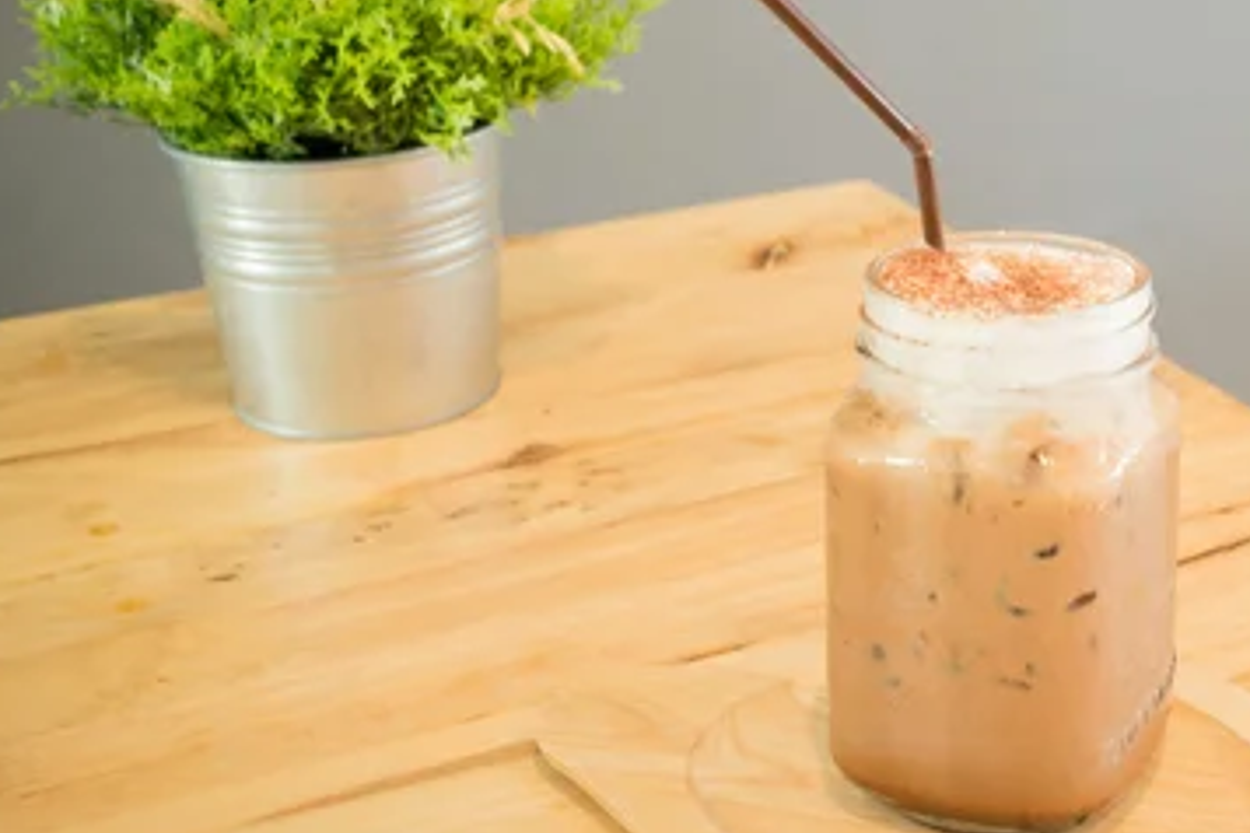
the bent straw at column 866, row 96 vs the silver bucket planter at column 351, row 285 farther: The silver bucket planter
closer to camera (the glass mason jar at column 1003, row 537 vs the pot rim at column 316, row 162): The glass mason jar
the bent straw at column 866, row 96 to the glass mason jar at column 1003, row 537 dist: 4.4 inches
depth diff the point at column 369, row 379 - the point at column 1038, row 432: 9.2 inches
